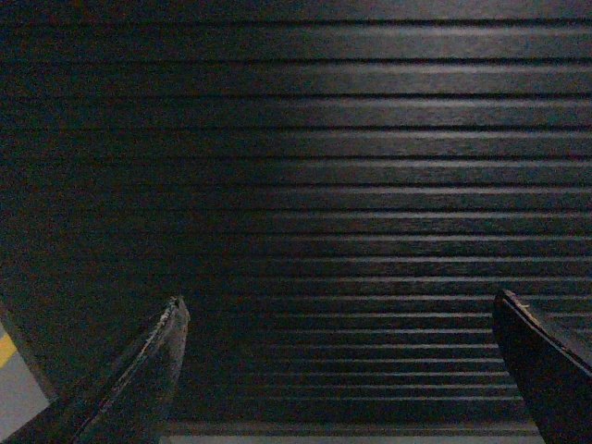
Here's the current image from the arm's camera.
I need to know: is the spot at pixel [227, 336] nearer the camera than the spot at pixel [272, 39] is? True or false?
false

Depth to the spot at pixel [61, 62], please. No need to be exact.
10 in

please estimate depth for the spot at pixel [211, 283]
No need to be exact.
14 in

is the spot at pixel [436, 280] behind the spot at pixel [351, 92] depth-wise
True or false?
true

What's the depth to the spot at pixel [56, 300]? No need to be exact.
14 in

How far apart are the spot at pixel [227, 336] and the spot at pixel [211, 283] in real space, point to point? No need to be exact.
3 in

Let me check the distance from the spot at pixel [272, 39] to the spot at pixel [56, 300]. No need to be exact.
12 in

